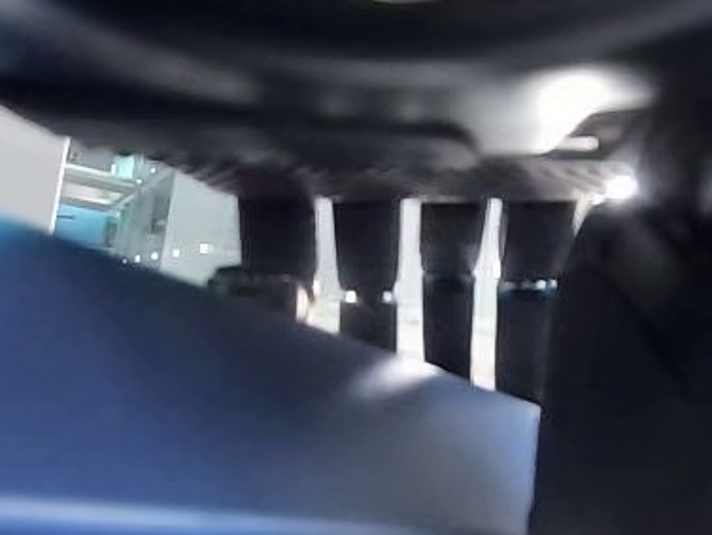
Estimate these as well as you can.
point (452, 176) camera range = 0.079 m
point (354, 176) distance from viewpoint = 0.084 m
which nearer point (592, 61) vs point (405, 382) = point (592, 61)
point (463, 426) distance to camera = 0.074 m
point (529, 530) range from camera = 0.062 m
